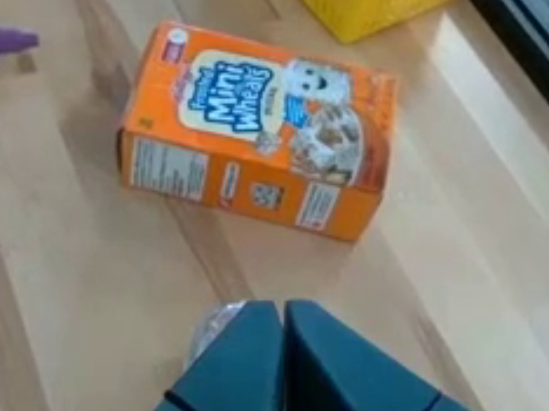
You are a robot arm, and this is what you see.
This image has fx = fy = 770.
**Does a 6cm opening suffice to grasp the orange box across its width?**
no

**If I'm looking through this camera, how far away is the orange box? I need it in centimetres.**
34cm

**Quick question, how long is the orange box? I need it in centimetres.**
12cm

